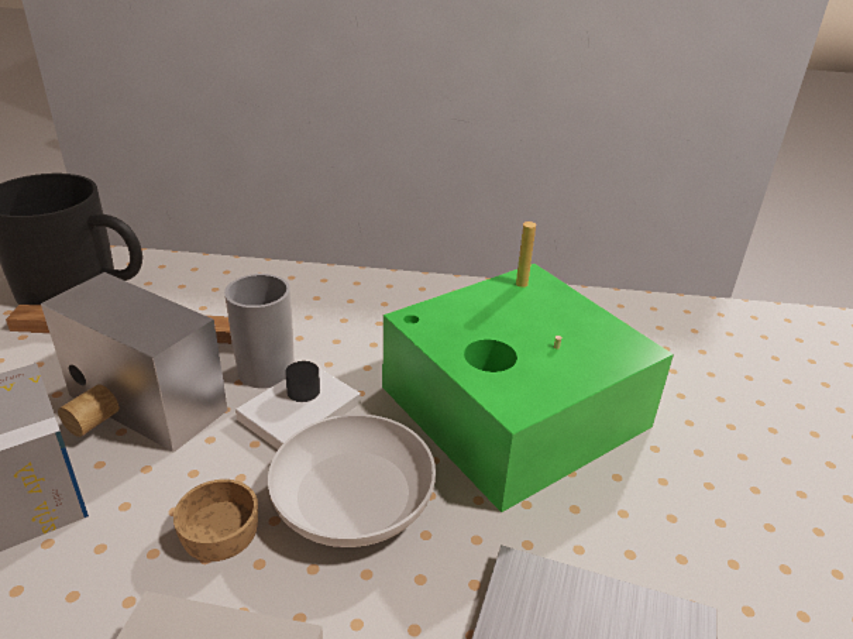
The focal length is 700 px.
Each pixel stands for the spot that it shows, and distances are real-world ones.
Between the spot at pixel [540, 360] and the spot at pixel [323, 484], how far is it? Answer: 157 mm
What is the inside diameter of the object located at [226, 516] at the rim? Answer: 42 mm
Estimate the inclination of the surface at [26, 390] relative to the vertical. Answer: 90°
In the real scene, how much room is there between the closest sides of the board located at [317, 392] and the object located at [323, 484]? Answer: 13 mm
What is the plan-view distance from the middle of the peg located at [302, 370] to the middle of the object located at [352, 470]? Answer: 98 mm
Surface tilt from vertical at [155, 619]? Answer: 90°
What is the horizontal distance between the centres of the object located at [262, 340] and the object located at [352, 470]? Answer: 145 mm
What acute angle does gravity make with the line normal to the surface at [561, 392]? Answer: 0°
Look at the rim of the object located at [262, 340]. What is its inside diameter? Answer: 40 mm
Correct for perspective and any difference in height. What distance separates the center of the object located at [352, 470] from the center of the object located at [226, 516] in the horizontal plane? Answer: 79 mm
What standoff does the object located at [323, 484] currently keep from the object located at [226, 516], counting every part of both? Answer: 8 mm
